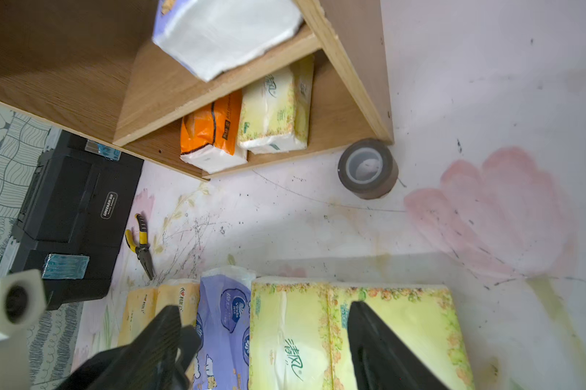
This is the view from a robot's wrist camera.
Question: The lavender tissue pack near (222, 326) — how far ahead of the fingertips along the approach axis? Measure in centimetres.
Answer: 12.3 centimetres.

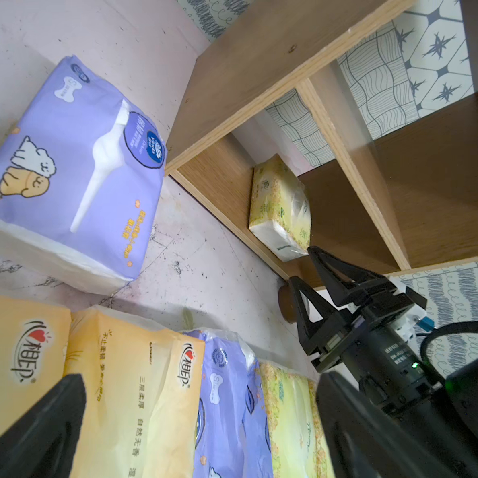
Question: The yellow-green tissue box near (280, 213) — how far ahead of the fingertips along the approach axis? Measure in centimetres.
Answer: 27.5 centimetres.

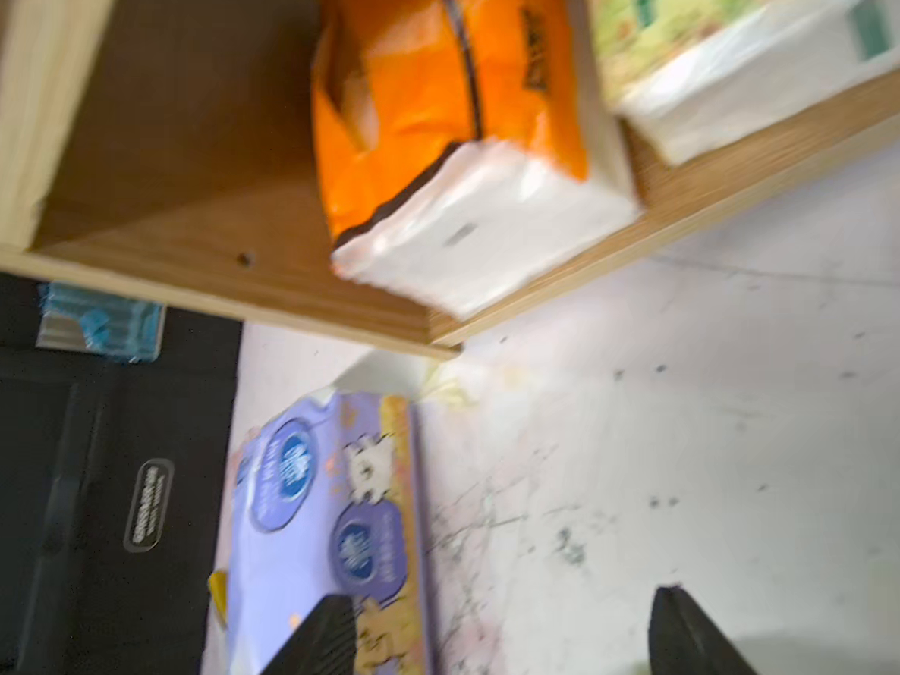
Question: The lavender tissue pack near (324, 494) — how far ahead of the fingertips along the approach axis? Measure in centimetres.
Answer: 9.8 centimetres.

